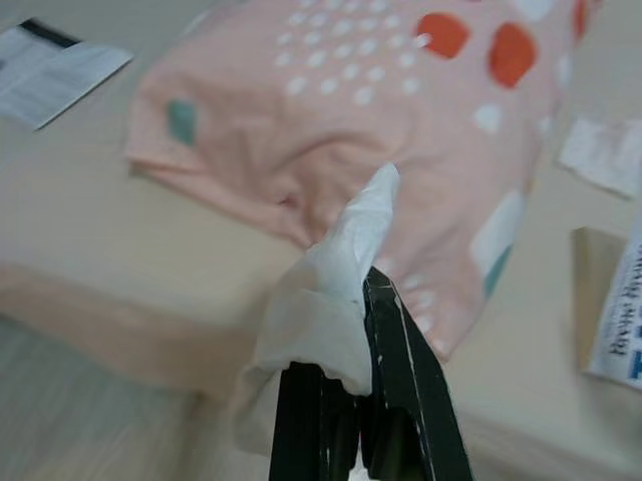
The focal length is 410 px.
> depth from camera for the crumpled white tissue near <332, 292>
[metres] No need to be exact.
0.08
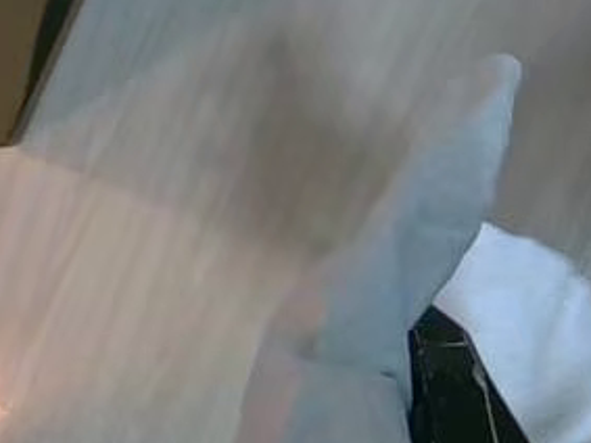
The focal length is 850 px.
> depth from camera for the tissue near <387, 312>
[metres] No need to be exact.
0.08
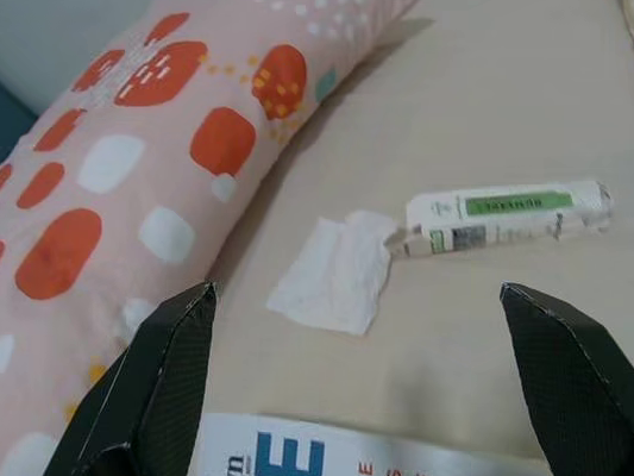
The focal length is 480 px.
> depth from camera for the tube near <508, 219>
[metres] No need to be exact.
0.34
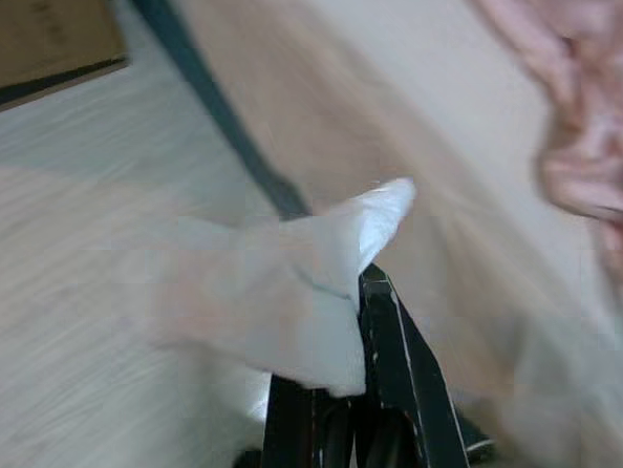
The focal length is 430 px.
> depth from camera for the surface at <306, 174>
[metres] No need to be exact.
0.49
